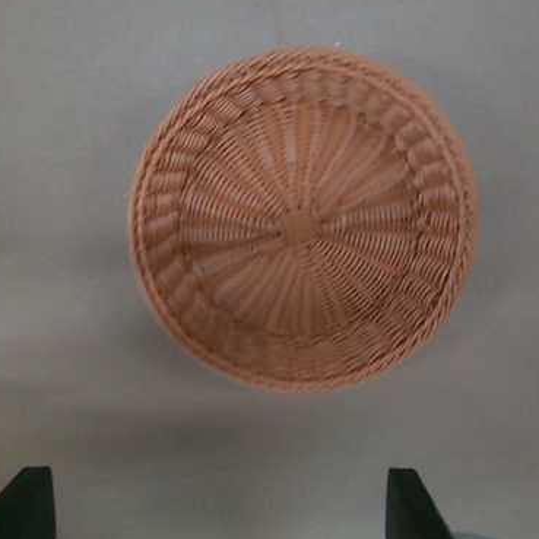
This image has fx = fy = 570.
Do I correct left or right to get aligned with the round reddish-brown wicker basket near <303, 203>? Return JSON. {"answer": "right"}
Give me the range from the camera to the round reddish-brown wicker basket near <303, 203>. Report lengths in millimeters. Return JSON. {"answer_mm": 509}
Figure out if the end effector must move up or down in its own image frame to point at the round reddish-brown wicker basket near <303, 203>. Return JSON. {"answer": "up"}
